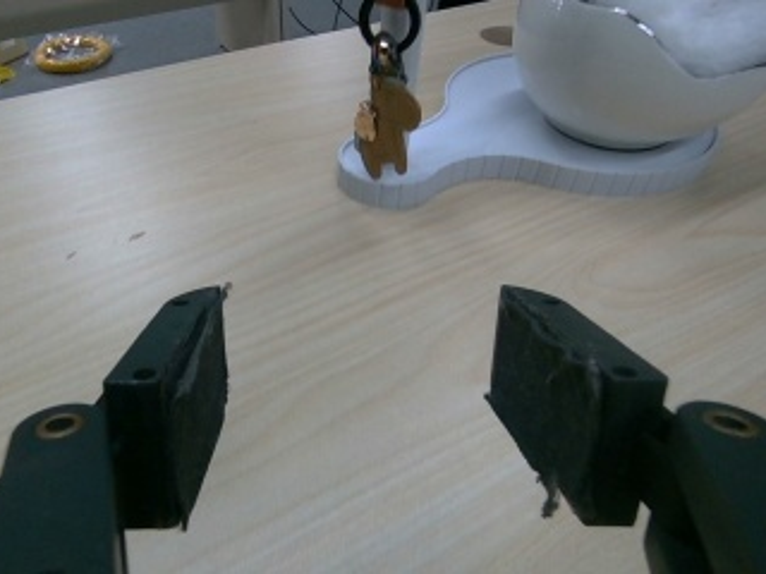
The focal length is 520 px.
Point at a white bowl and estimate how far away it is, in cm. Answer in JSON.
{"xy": [611, 89], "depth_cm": 25.8}
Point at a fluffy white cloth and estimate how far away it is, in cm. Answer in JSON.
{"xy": [724, 37], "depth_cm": 23.9}
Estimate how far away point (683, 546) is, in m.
0.061
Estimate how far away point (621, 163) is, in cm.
28.9
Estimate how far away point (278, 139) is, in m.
0.332
